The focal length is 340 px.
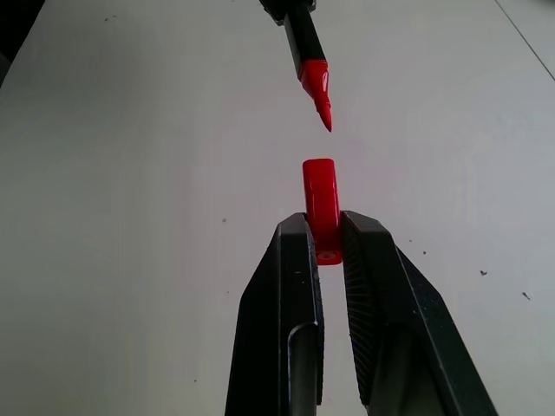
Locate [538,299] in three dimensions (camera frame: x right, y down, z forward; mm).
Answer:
(128, 45, 163)

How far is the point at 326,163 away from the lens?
10.3 centimetres

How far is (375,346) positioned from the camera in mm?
62

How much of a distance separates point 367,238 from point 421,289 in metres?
0.015

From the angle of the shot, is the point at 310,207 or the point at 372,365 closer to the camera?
the point at 372,365

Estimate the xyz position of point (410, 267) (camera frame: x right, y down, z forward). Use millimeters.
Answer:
(28, 12, 70)

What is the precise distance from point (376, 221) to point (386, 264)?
20 millimetres

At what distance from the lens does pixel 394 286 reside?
0.213ft

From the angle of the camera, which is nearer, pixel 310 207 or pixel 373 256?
pixel 373 256

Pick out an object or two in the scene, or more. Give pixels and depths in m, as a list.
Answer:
- cap [321, 199]: 0.099 m

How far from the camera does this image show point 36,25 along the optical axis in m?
0.255

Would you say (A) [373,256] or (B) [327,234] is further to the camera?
(B) [327,234]

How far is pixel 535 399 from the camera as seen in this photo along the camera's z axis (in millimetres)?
139

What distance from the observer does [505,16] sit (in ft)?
1.001

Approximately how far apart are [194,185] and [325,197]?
0.107m

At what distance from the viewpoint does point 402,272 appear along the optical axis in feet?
0.223

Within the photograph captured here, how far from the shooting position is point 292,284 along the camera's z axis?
66 mm
